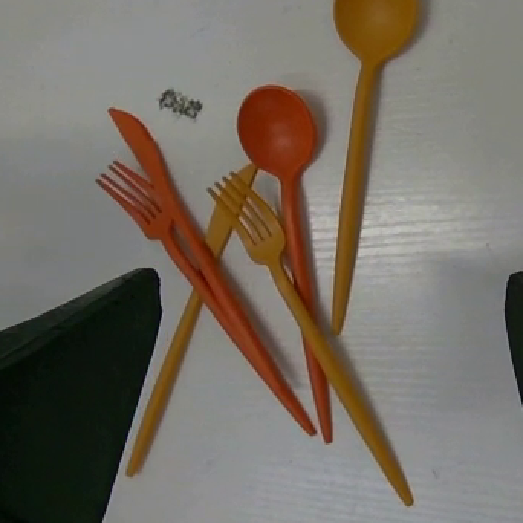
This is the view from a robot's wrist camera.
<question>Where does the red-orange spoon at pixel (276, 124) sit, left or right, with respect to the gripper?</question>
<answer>left</answer>
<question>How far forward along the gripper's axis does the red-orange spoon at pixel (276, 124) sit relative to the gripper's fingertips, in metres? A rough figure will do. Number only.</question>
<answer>0.14</answer>
